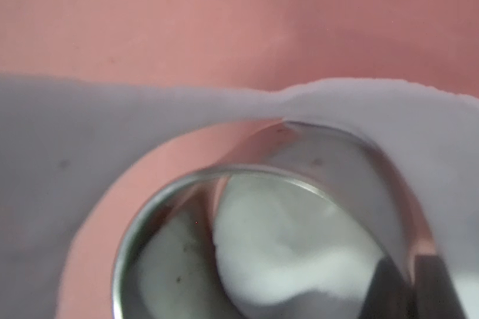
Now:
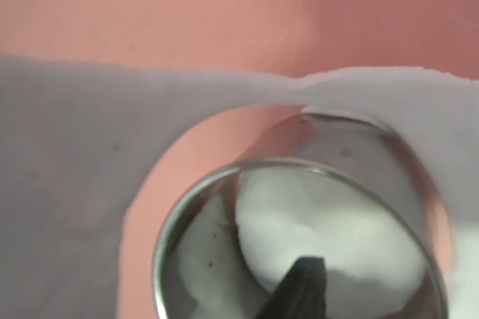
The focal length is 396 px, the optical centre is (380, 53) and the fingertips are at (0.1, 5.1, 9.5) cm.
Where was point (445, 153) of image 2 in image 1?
[427, 169]
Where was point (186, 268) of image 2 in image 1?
[148, 284]
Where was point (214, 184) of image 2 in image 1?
[180, 192]
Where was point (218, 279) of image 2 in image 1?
[186, 295]
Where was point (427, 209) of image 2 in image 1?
[408, 226]
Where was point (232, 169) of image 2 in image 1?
[197, 177]
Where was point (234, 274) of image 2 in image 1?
[205, 290]
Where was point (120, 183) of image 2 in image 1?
[66, 204]
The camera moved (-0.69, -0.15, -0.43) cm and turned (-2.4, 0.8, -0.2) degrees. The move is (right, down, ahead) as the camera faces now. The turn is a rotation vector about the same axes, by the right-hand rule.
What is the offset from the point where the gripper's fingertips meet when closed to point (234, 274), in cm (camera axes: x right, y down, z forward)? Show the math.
Match in image 1: (205, 290)
Lens distortion: small
With the camera's turn undone = (205, 290) rotated by (2.4, -0.8, 0.2) degrees = (202, 269)
Shift in x = 202 - 234 = -32 px
Pixels from centre = 202 - 380 = -178 px
Depth = (focal length × move right - pixels from centre × move ahead) / shift = (396 × (-0.69) - (-178) × (-0.43)) / (-32) = (-273.24 - 76.54) / (-32) = -349.78 / (-32) = 10.9 cm
Right of the camera ≈ -4.0 cm
Down from the camera ≈ 5.7 cm
From the fingertips = (right, down, depth) - fingertips = (-4.0, 5.7, 10.9) - (0.1, 5.1, 9.5) = (-4.1, 0.6, 1.4) cm
Between the fingers? maybe
